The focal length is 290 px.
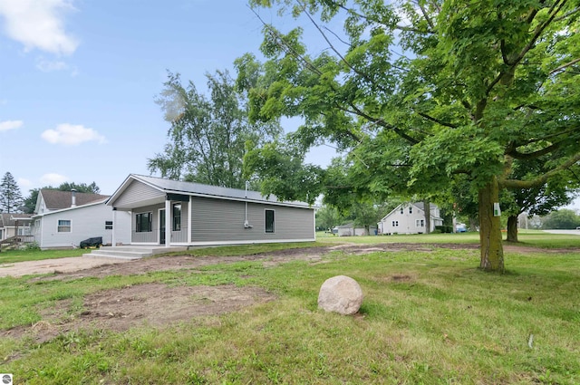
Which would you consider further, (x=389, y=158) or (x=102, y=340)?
(x=389, y=158)

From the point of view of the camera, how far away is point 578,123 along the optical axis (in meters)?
4.38

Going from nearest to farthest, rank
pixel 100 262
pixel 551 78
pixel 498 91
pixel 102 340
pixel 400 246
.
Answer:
pixel 102 340
pixel 498 91
pixel 551 78
pixel 100 262
pixel 400 246

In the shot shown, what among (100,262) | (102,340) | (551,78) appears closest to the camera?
(102,340)

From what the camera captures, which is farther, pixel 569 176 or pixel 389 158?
pixel 569 176

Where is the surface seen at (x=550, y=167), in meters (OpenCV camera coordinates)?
(6.61, -0.64, 7.27)

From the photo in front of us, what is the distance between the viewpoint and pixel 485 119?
4.73 m

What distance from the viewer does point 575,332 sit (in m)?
3.06

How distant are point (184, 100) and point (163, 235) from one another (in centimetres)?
1369

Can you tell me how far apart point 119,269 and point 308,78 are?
7582 mm

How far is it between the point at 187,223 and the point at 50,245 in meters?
14.9

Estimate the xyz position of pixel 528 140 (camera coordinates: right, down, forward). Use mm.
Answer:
(4254, -920, 5105)

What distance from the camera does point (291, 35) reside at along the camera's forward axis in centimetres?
645

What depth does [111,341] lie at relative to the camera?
2850mm

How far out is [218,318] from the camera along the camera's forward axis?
350 centimetres

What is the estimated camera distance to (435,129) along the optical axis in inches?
238

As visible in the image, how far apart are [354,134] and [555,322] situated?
4.73 m

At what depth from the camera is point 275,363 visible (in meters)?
2.45

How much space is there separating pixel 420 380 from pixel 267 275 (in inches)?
181

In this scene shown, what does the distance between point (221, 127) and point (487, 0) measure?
23479 millimetres

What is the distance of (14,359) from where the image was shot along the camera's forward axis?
2545mm

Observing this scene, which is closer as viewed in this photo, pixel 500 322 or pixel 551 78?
pixel 500 322

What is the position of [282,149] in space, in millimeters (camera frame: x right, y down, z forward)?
(-181, -1020, 6719)
